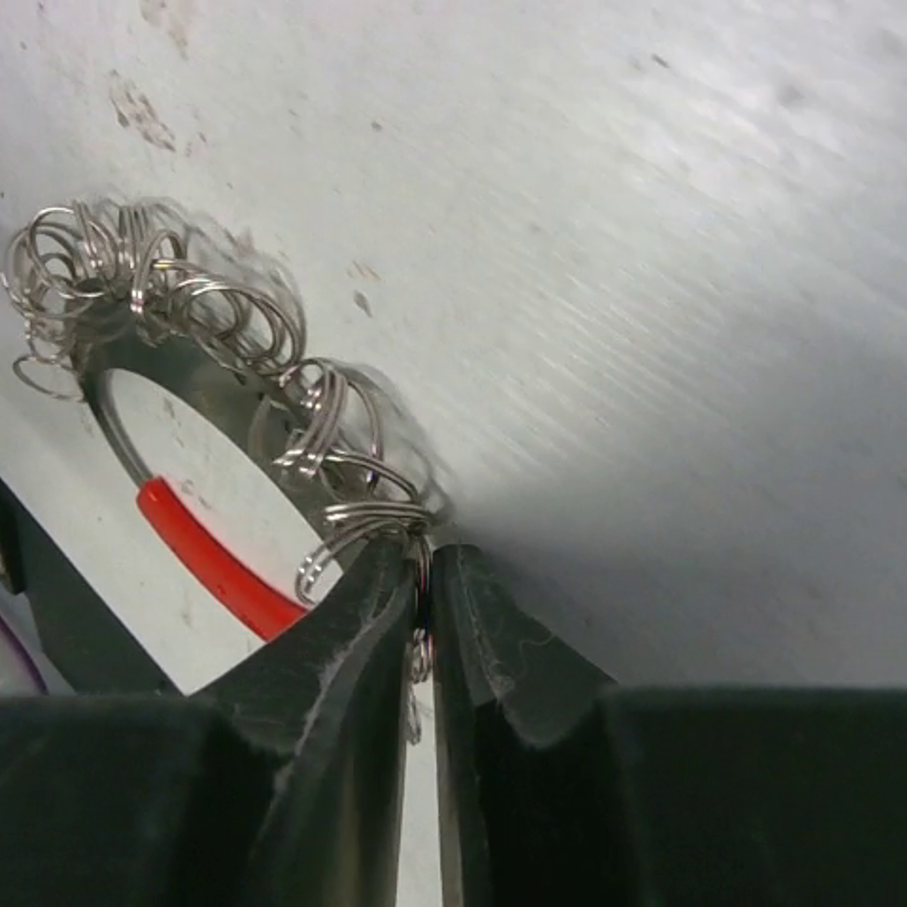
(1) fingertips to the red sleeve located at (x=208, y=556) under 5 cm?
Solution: No.
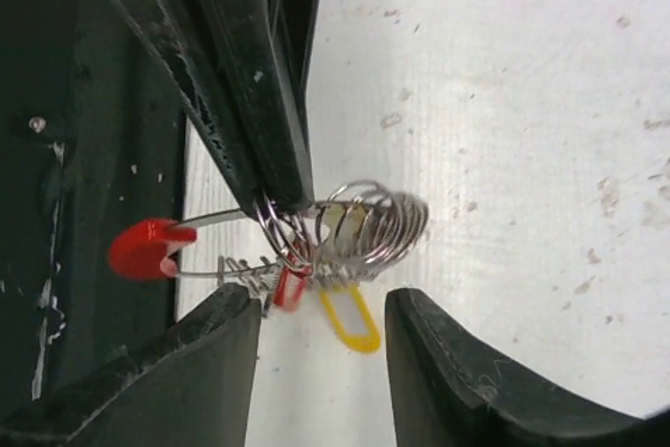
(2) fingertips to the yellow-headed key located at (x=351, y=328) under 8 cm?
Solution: No.
